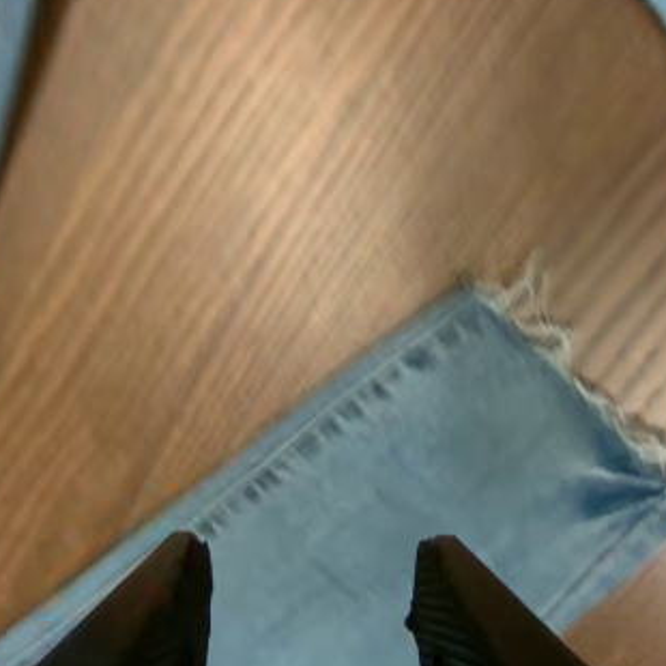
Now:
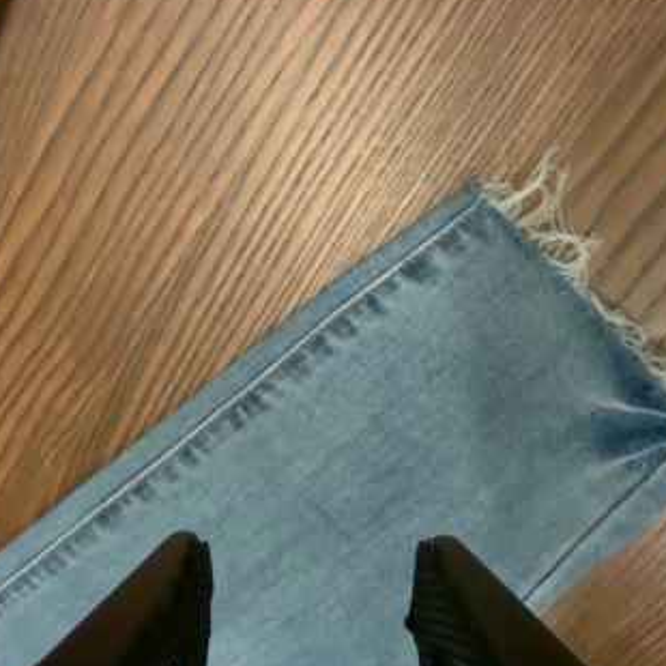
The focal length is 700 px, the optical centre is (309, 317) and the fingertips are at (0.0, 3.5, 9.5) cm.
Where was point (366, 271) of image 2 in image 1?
[370, 360]
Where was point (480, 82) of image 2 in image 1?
[469, 193]
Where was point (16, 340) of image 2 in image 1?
[35, 426]
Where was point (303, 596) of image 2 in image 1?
[315, 650]
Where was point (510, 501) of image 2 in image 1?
[504, 559]
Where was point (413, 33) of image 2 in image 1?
[407, 149]
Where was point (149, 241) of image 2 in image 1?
[165, 333]
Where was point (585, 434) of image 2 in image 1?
[570, 498]
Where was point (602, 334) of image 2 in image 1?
[584, 412]
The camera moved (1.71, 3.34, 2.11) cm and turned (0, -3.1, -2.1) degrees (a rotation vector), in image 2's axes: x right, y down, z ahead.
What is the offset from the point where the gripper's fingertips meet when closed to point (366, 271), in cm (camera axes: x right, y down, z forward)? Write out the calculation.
In image 1: (370, 360)
Lens distortion: small
Corrected for the turn = (370, 360) rotated by (0, 3.1, 2.1) degrees = (407, 363)
Shift in y = 363 - 271 = 92 px
Pixels from centre = 363 - 317 = 46 px
Depth = (focal length · move down - pixels from centre · move ahead) / shift = (700 · 3.34 - 46 · 2.11) / 92 = (2338 - 97.06) / 92 = 2240.94 / 92 = 24.4 cm
Right of the camera = (x - centre x) · depth / focal length = (366 - 309) · 24.4 / 700 = 2.0 cm
Down from the camera = (y - centre y) · depth / focal length = (271 - 317) · 24.4 / 700 = -1.6 cm
From the fingertips = (right, down, depth) - fingertips = (2.0, -1.6, 24.4) - (0.0, 3.5, 9.5) = (2.0, -5.1, 14.9) cm
Is that point where the fingertips would close? no
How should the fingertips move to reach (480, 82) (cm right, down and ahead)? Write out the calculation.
In image 1: (469, 193)
Lens distortion: small
Corrected for the turn = (469, 193) rotated by (0, 3.1, 2.1) degrees = (514, 198)
Shift in y = 198 - 82 = 116 px
Pixels from centre = 198 - 317 = -119 px
Depth = (focal length · move down - pixels from centre · move ahead) / shift = (700 · 3.34 - (-119) · 2.11) / 116 = (2338 - (-251.09)) / 116 = 2589.09 / 116 = 22.3 cm
Right of the camera = (x - centre x) · depth / focal length = (480 - 309) · 22.3 / 700 = 5.4 cm
Down from the camera = (y - centre y) · depth / focal length = (82 - 317) · 22.3 / 700 = -7.5 cm
From the fingertips = (right, down, depth) - fingertips = (5.4, -7.5, 22.3) - (0.0, 3.5, 9.5) = (5.4, -11.0, 12.8) cm
Is that point where the fingertips would close? no
